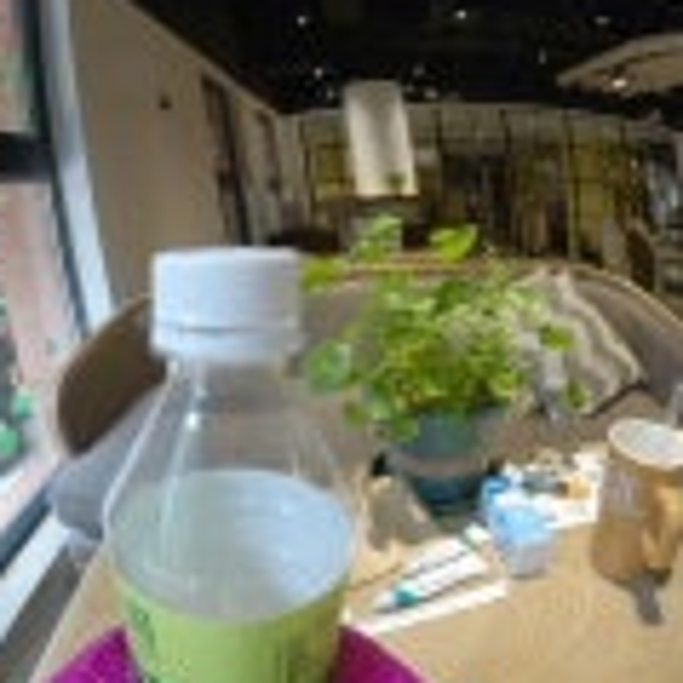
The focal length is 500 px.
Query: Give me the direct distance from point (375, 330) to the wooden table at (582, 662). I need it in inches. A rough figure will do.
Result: 14 inches or so.
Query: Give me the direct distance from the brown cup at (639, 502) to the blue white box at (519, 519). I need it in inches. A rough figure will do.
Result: 5 inches or so.
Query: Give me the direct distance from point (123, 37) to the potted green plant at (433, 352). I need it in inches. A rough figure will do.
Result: 91 inches or so.
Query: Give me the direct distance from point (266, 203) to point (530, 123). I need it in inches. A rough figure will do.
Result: 148 inches or so.
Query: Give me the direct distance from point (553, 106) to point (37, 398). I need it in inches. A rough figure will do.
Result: 249 inches or so.
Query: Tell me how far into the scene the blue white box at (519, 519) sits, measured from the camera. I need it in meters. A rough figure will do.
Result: Maybe 0.43 meters.
